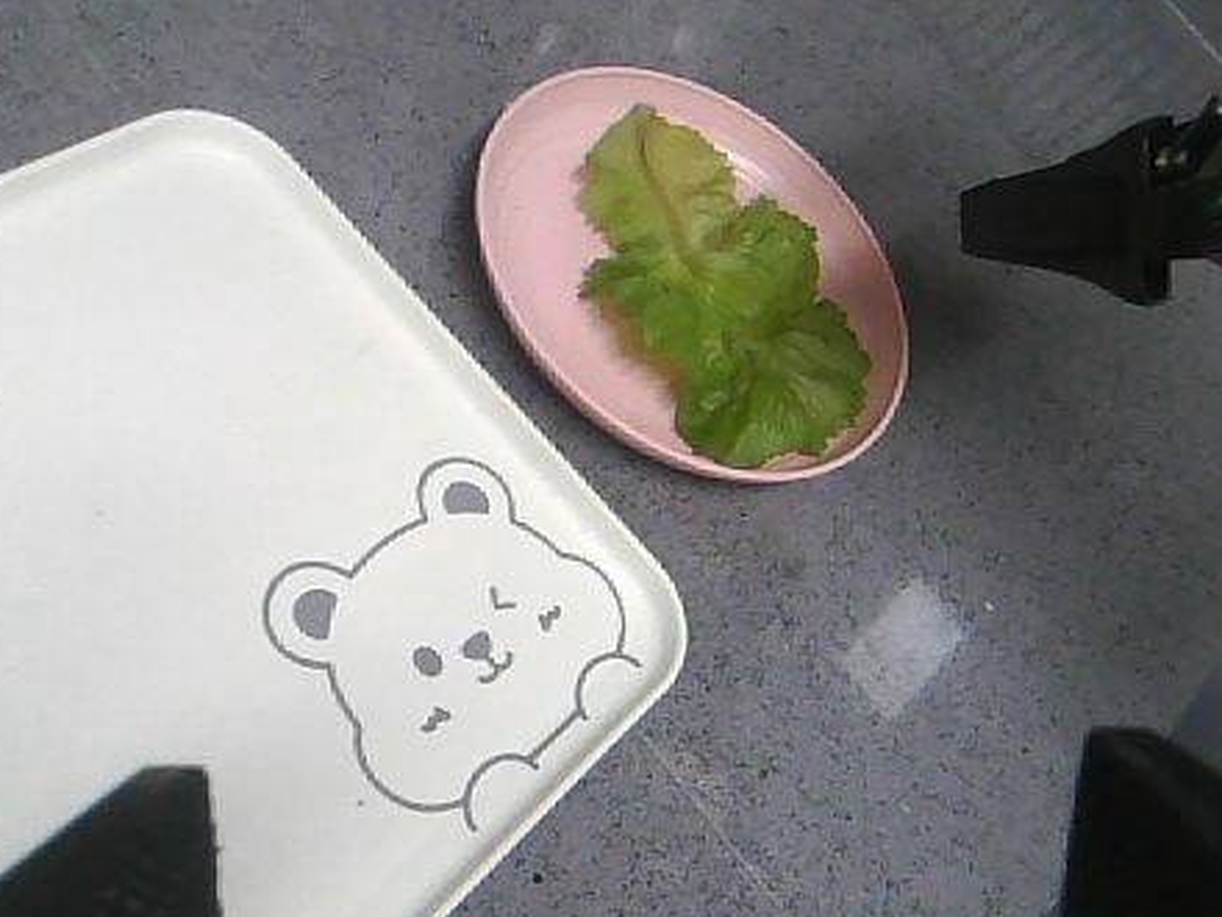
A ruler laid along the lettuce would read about 16.2 cm.
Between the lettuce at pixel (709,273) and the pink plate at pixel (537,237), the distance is 7.2 cm.
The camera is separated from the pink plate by 54.2 cm.
